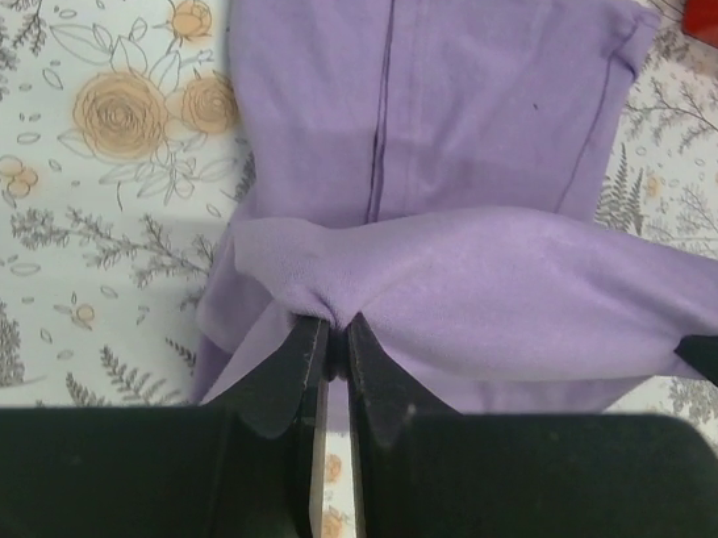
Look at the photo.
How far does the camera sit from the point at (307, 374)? 0.096 m
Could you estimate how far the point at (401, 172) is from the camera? 0.276 m
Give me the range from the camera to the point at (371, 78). 0.264 m
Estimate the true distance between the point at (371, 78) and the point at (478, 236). 0.121 m
